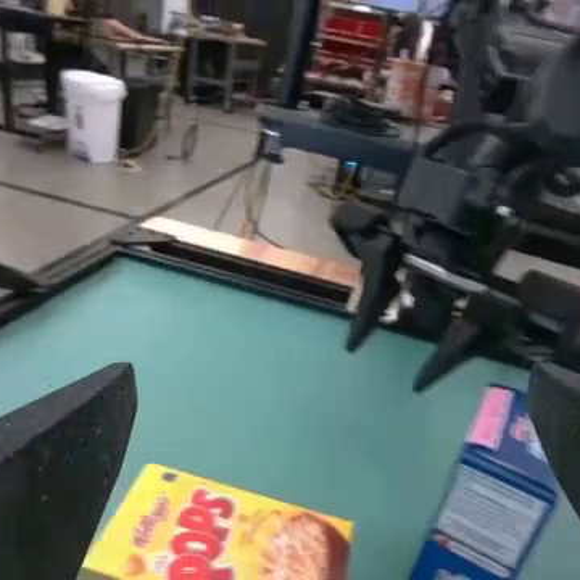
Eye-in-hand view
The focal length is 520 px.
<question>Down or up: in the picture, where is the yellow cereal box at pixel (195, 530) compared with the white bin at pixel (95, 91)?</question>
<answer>Down</answer>
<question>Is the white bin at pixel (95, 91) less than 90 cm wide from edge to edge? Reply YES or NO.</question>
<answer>YES</answer>
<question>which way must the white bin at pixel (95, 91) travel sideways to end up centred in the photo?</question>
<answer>Right</answer>
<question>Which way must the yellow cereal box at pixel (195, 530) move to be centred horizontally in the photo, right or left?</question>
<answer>Right</answer>
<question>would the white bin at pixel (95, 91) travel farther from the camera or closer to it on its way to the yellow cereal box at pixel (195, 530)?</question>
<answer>Closer</answer>
